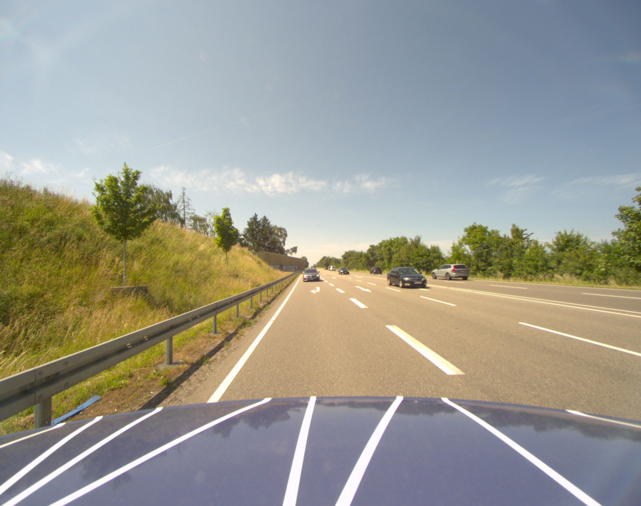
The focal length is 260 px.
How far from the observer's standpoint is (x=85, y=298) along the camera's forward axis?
28.7 feet

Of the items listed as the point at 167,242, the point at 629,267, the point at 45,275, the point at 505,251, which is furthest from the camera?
the point at 505,251

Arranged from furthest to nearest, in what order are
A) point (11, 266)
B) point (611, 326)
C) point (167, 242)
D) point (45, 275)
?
point (167, 242) > point (45, 275) > point (11, 266) > point (611, 326)

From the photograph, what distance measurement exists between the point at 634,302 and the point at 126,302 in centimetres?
1944

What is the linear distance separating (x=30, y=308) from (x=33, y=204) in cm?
607

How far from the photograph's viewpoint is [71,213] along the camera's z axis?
39.5ft

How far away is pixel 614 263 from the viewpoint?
19.2 m

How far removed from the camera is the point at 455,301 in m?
11.5

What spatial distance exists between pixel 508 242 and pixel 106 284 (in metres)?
34.2

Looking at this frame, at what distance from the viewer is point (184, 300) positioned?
1164 centimetres

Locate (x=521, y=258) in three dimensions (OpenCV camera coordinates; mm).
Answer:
(20507, 594, 26795)

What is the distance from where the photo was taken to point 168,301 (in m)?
10.5

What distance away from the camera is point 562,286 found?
17518 mm

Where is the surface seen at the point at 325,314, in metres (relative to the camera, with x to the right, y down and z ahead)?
(0.15, 2.19, 8.89)

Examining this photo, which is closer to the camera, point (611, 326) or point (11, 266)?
point (611, 326)

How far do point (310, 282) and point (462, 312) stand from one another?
768 inches

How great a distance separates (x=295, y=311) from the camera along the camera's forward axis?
975 centimetres

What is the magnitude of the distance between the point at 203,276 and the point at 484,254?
30697mm

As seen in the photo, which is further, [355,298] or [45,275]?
[355,298]

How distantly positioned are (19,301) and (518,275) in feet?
113

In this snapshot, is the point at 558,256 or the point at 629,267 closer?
the point at 629,267

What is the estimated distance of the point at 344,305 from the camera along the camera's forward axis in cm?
1085

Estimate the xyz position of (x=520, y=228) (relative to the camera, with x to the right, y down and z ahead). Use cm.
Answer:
(2334, -275, 3095)
